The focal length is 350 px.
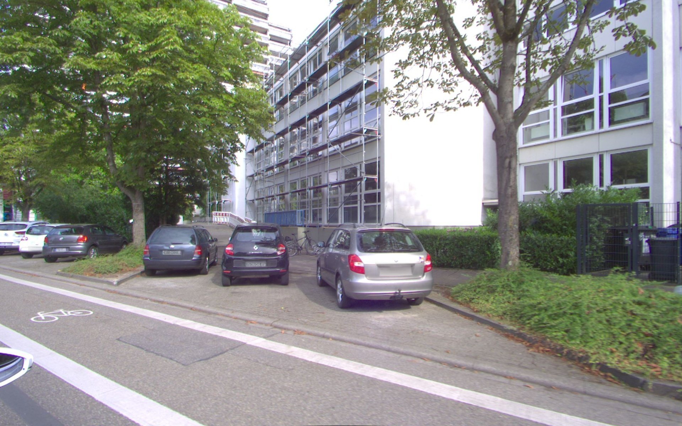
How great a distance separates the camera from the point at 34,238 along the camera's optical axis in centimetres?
1504

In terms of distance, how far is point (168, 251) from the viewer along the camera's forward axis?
966 centimetres

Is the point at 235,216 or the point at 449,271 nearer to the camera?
the point at 449,271

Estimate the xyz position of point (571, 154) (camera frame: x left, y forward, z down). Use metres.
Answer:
(-9.97, 15.11, -2.69)

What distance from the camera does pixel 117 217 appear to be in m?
22.8

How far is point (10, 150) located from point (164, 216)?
362 inches

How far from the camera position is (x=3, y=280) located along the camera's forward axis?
9.27 metres

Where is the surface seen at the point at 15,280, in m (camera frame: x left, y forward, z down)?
(8.89, 9.51, 1.59)

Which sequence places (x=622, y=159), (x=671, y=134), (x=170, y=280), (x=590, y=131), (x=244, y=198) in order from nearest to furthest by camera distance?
1. (x=170, y=280)
2. (x=671, y=134)
3. (x=590, y=131)
4. (x=622, y=159)
5. (x=244, y=198)

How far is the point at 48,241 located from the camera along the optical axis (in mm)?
13389

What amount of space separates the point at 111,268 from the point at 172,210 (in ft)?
34.9

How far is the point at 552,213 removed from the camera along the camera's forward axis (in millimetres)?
10197

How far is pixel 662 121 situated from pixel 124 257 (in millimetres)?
19377

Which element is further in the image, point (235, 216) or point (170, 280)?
point (235, 216)

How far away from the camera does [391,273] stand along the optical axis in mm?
5826

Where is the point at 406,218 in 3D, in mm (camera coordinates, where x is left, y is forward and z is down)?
(-2926, 15596, -44)

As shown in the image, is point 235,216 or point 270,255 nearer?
point 270,255

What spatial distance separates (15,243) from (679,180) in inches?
1121

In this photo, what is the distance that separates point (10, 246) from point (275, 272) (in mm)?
16088

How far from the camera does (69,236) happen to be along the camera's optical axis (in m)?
13.3

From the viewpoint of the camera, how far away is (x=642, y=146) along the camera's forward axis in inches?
513

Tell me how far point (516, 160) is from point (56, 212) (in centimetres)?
3192

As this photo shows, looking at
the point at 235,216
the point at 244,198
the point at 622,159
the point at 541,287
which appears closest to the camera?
the point at 541,287
